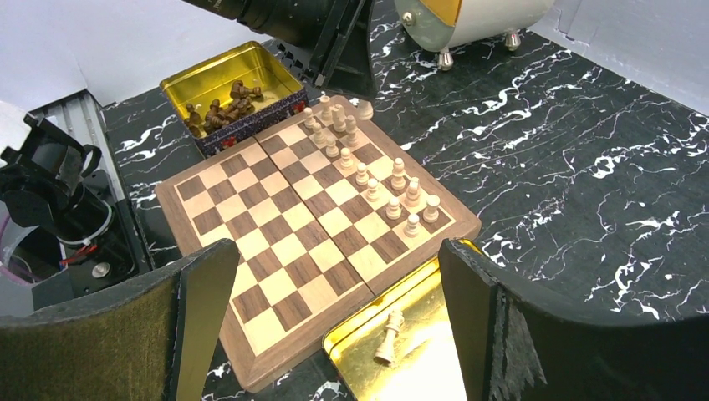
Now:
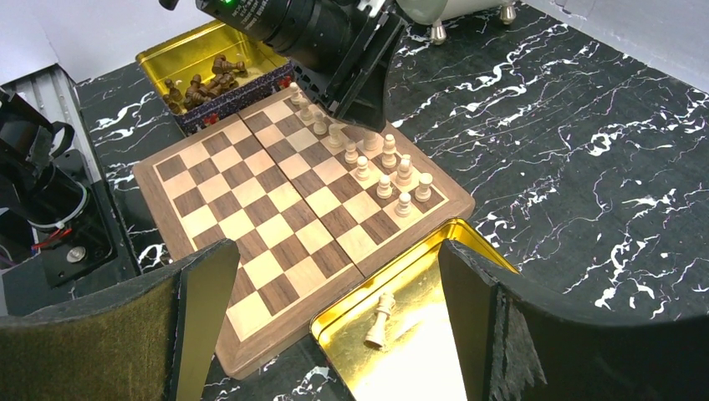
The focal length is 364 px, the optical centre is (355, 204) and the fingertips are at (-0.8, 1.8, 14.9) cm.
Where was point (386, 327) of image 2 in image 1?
[395, 344]
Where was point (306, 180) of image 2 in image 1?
[319, 200]
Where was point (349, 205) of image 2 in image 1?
[359, 226]
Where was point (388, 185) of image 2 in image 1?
[397, 206]
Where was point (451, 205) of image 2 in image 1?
[457, 226]
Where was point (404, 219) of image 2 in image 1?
[412, 239]
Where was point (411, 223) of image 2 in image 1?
[420, 243]
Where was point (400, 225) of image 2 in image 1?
[409, 245]
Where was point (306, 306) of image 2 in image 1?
[318, 322]
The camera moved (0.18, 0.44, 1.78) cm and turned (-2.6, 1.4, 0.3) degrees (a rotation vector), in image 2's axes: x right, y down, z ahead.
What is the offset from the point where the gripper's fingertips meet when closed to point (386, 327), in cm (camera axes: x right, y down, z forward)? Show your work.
Same point in image 1: (395, 344)
Lens distortion: small
Without the rotation = (395, 344) rotated by (2.6, -1.4, -0.3) degrees = (386, 325)
Shift in y = 325 − 327 = -2 px, too small to triangulate
Depth ≈ 33.2 cm
Right of the camera = (x − centre x) × depth ÷ focal length = (386 − 355) × 33.2 ÷ 364 = 2.8 cm
Down from the camera = (y − centre y) × depth ÷ focal length = (327 − 204) × 33.2 ÷ 364 = 11.2 cm
Offset = (right, down, depth) − fingertips = (2.8, 11.2, 33.2) − (-0.8, 1.8, 14.9) = (3.6, 9.4, 18.3) cm
Between the fingers? no
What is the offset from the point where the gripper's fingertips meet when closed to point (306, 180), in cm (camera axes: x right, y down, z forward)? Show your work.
Same point in image 1: (319, 200)
Lens distortion: small
Without the rotation = (319, 200) rotated by (2.6, -1.4, -0.3) degrees = (310, 184)
Shift in x = 310 − 306 = 4 px, too small to triangulate
Depth ≈ 40.4 cm
Right of the camera = (x − centre x) × depth ÷ focal length = (306 − 355) × 40.4 ÷ 364 = -5.4 cm
Down from the camera = (y − centre y) × depth ÷ focal length = (180 − 204) × 40.4 ÷ 364 = -2.7 cm
Offset = (right, down, depth) − fingertips = (-5.4, -2.7, 40.4) − (-0.8, 1.8, 14.9) = (-4.6, -4.5, 25.5) cm
Between the fingers? no
